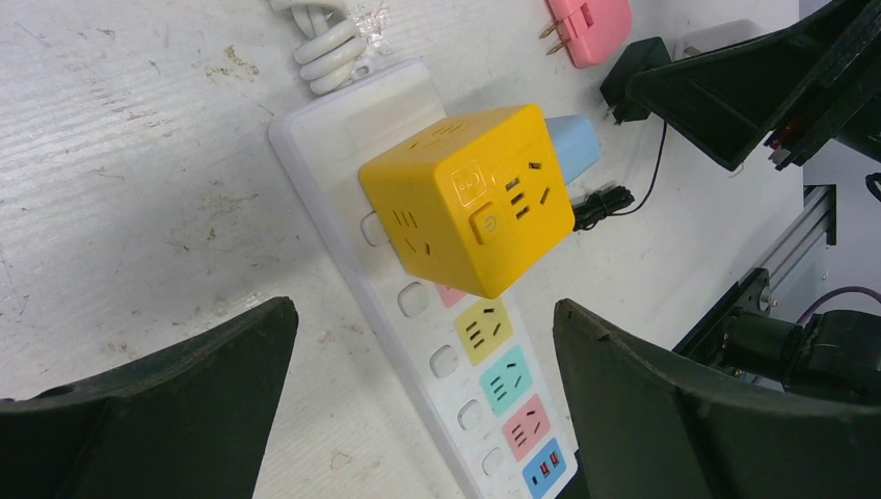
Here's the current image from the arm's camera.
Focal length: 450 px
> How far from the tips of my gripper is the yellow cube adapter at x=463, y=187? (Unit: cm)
approximately 4.5 cm
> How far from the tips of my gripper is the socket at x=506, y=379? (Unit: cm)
approximately 14.3 cm
